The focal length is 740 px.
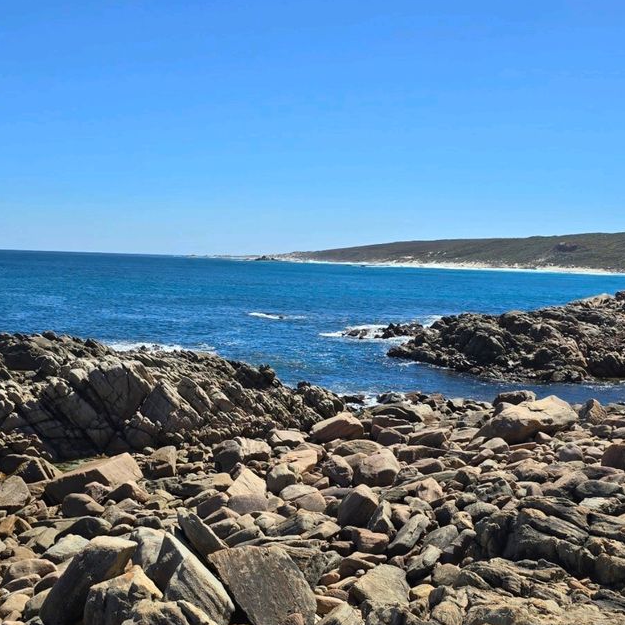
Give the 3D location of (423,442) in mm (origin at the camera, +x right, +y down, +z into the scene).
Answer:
(2754, 3228, 18362)

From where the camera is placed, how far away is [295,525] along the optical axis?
11289 millimetres

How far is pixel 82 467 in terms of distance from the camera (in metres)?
17.0

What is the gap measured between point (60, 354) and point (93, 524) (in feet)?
61.5

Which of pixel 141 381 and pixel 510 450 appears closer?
pixel 510 450

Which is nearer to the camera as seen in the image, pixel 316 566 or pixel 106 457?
pixel 316 566

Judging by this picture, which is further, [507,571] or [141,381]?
[141,381]

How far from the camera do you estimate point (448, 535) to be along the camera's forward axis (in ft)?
33.9

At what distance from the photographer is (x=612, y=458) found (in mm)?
13153

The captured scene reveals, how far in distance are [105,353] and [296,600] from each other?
26637 millimetres

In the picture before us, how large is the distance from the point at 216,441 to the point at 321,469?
5.85m

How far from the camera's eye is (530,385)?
37.7 meters

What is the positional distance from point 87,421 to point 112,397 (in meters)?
1.04

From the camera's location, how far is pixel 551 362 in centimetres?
4107

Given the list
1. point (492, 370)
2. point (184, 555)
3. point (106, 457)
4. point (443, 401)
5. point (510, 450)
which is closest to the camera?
point (184, 555)

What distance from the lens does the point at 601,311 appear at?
5814 centimetres

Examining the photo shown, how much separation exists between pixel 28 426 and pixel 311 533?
12025mm

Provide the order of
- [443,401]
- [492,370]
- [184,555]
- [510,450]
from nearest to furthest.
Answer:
1. [184,555]
2. [510,450]
3. [443,401]
4. [492,370]

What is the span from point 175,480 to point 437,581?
912cm

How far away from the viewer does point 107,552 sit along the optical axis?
8.41 meters

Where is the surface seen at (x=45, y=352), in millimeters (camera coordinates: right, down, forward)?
(-10770, 1616, 29804)

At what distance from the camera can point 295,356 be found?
138 feet

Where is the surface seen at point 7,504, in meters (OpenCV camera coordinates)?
(-6.37, 4.01, 15.42)
